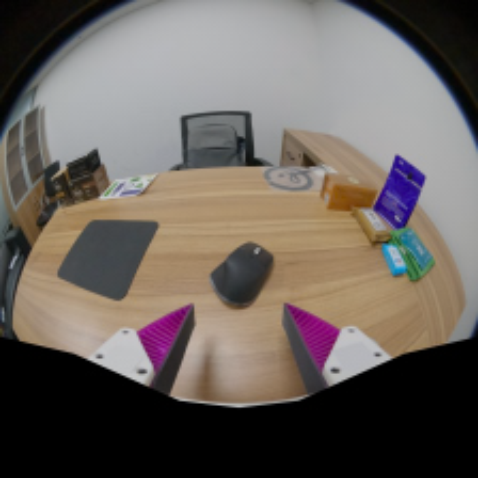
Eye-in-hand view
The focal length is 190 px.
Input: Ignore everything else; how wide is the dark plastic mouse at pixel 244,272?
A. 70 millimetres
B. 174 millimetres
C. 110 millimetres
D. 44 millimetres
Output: A
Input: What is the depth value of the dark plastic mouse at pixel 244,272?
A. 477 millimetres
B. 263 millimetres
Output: B
